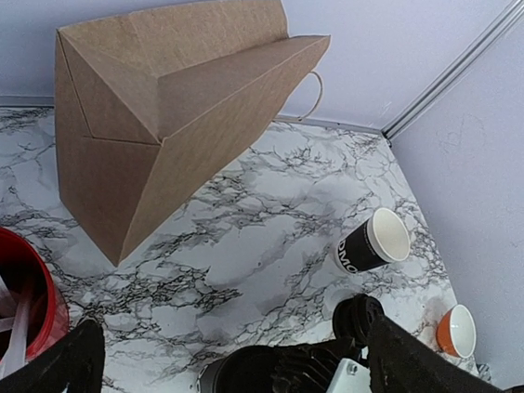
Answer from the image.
Give me the side offset to the red cup at (15, 251), measured from the fingertips. Roughly is fine. Use a full sentence. -> The left/right gap between the gripper fingers and the red cup at (15, 251) measures 19 centimeters to the left.
How far in the gripper's pointing direction does the red cup at (15, 251) lie beyond the fingertips? Roughly is fine. Use a full sentence. -> The axial distance from the jaws to the red cup at (15, 251) is 11 centimeters.
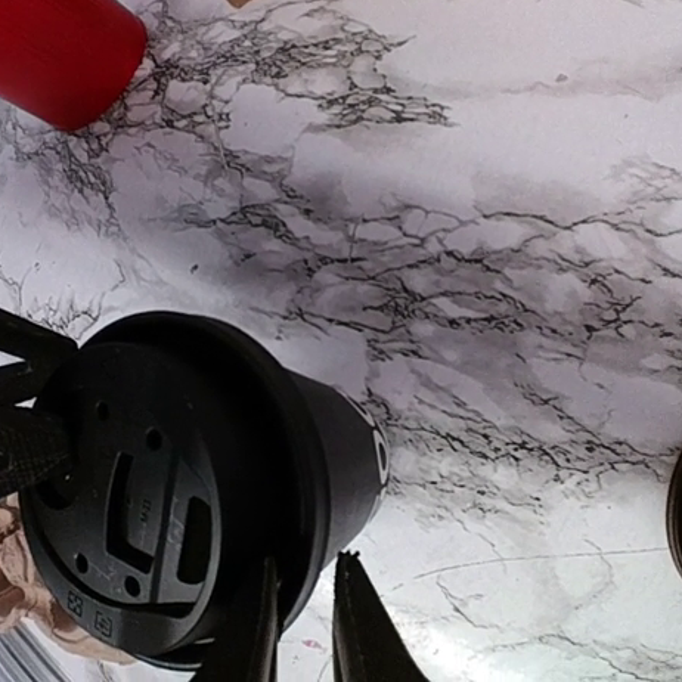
Give me the side offset to the red cup at (43, 40), measured from the fingertips. Roughly is fine. Use a full sentence. -> The left/right gap between the gripper fingers and the red cup at (43, 40) measures 16 centimeters to the left.
How far in the gripper's pointing direction does the red cup at (43, 40) lie beyond the fingertips? Roughly is fine. Use a full sentence. -> The axial distance from the jaws to the red cup at (43, 40) is 24 centimeters.
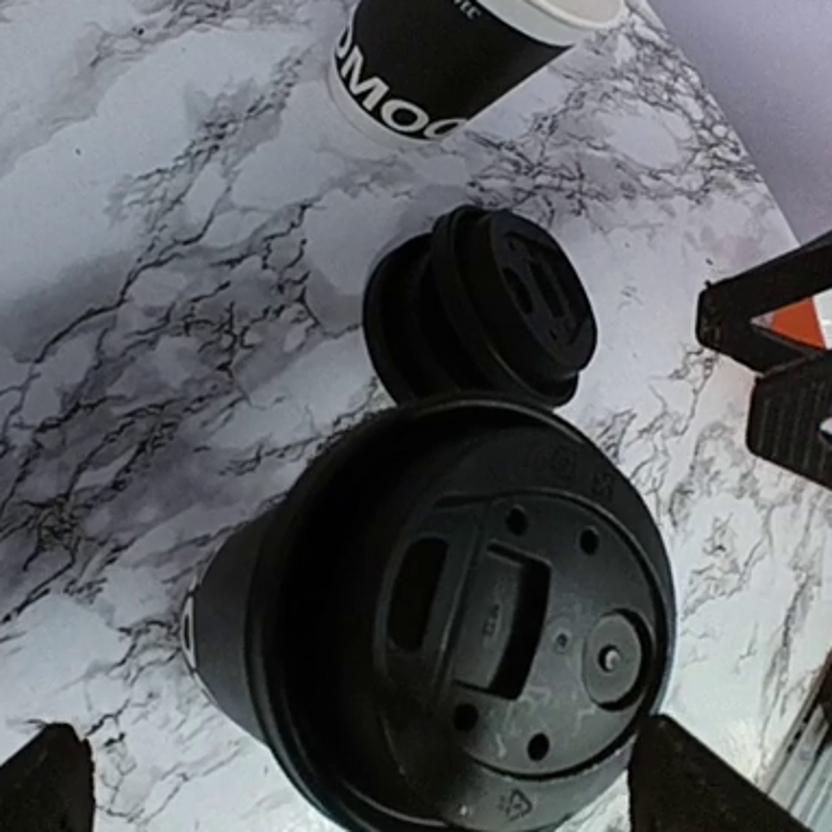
Give me the side offset to the black lid at (476, 305), measured from the fingertips. Roughly is fine. Use a full sentence. -> The left/right gap between the gripper fingers and the black lid at (476, 305) measures 4 centimeters to the right.
How far in the gripper's pointing direction does the black lid at (476, 305) lie beyond the fingertips? Roughly is fine. Use a full sentence. -> The axial distance from the jaws to the black lid at (476, 305) is 18 centimeters.
